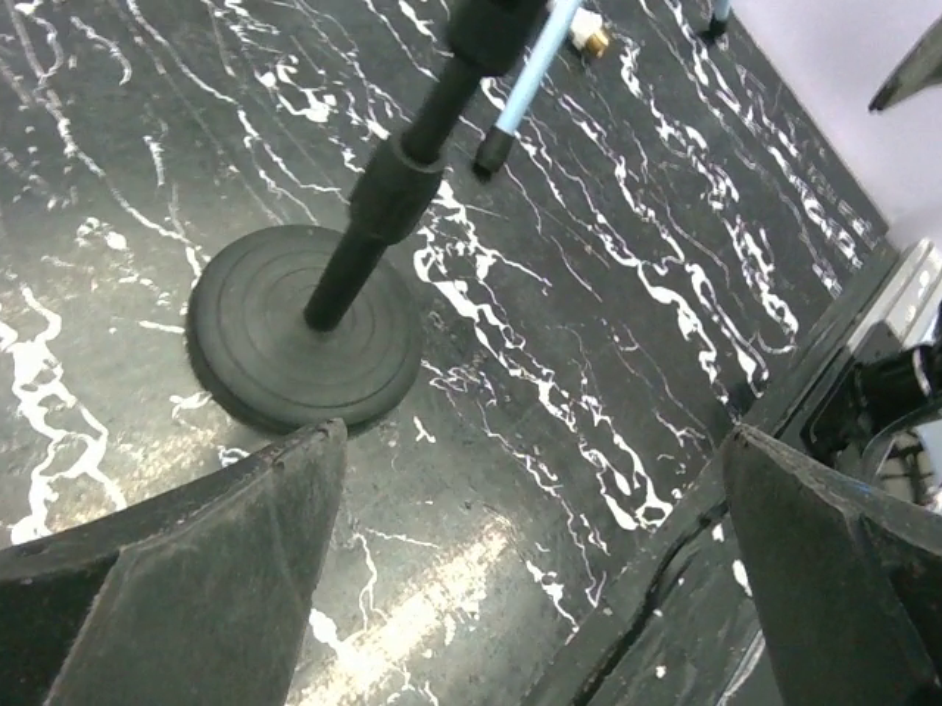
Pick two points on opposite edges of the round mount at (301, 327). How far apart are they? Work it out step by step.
Real size ~ 10.6 cm
Edge pixels: (186, 337), (420, 318)
Size in the image = sqrt((420 - 186)**2 + (337 - 318)**2) = 235 px
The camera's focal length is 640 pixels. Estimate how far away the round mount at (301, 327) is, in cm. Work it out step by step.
Depth = focal length * real size / size in the image = 640 * 10.6 / 235 = 28.9 cm
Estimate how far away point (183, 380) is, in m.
0.277
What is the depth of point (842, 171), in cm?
69.0
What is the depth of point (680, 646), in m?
0.365
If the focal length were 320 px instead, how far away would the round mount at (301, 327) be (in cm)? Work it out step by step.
Depth = focal length * real size / size in the image = 320 * 10.6 / 235 = 14.4 cm
